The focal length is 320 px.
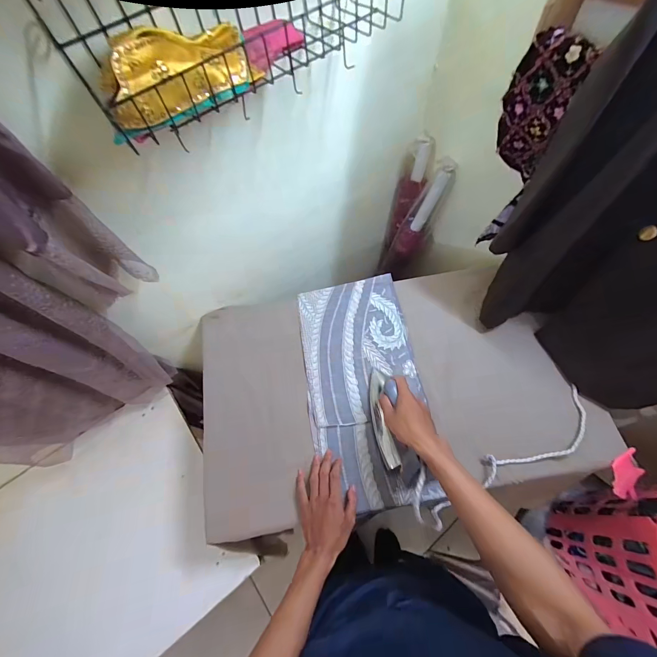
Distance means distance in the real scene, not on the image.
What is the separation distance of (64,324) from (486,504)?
2.159ft

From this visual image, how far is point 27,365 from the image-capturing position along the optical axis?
535mm

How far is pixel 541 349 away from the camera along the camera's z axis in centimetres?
67.8

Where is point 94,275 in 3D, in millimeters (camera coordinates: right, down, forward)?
(-358, -81, 493)

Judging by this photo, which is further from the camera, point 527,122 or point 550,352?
point 550,352

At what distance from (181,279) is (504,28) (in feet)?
2.558

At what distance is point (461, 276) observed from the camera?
0.763m

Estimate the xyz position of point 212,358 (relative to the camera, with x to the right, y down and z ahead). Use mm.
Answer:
(-263, 68, 729)

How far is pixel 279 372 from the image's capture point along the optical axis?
836mm

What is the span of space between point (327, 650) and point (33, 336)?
606 millimetres

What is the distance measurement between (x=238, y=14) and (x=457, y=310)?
2.141 ft

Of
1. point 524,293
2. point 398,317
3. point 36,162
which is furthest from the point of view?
point 398,317

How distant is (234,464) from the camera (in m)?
0.685

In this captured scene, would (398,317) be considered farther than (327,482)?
Yes

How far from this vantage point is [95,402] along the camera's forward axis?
0.719 metres

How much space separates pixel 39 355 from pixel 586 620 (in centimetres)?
78.3

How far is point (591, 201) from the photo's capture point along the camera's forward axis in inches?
18.26

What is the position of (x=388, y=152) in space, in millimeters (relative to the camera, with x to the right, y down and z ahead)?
(146, -430, 788)

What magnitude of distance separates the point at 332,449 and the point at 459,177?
699 millimetres

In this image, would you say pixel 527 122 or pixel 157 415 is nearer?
pixel 527 122

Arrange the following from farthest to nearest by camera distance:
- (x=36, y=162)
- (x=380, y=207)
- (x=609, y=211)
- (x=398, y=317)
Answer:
(x=380, y=207)
(x=398, y=317)
(x=609, y=211)
(x=36, y=162)

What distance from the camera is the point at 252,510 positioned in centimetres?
68.0

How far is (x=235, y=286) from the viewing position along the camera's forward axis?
2.498 ft
